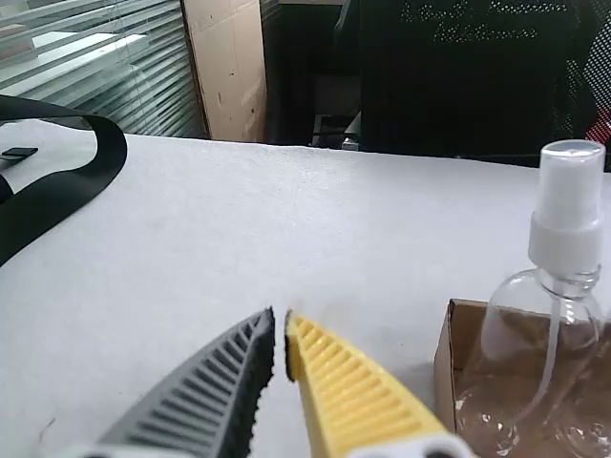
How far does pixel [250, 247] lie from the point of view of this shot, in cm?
about 28.2 centimetres
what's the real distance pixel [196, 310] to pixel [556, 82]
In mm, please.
about 423 millimetres
